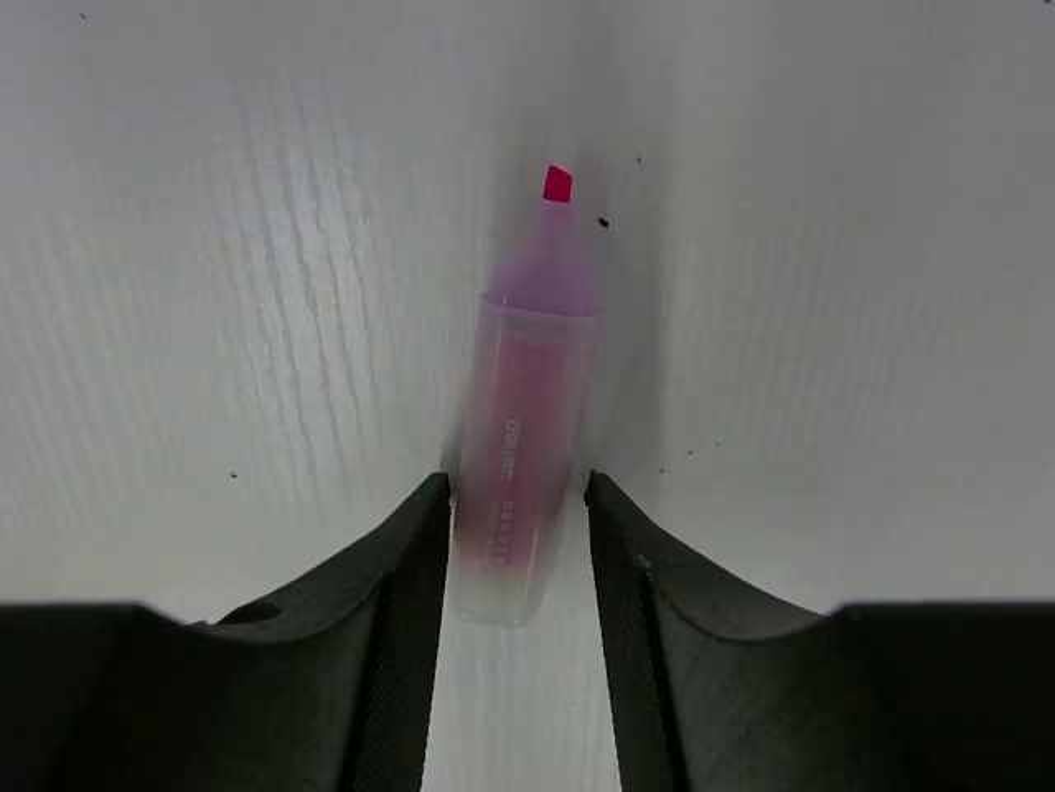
Prompt: So how far away from us is the pink highlighter in this picture in cm? No need to be exact. Spell it out.
Response: thirteen centimetres

Prompt: Can u tell how long the pink highlighter is
Use cm. No need to be exact. Spell it out.
Response: ten centimetres

Prompt: Would the pink highlighter go between two walls 6 centimetres apart? (Y/N)
Response: Y

Prompt: what depth is the white table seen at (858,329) at
Use cm. No need to be exact. Spell it out.
Response: fourteen centimetres

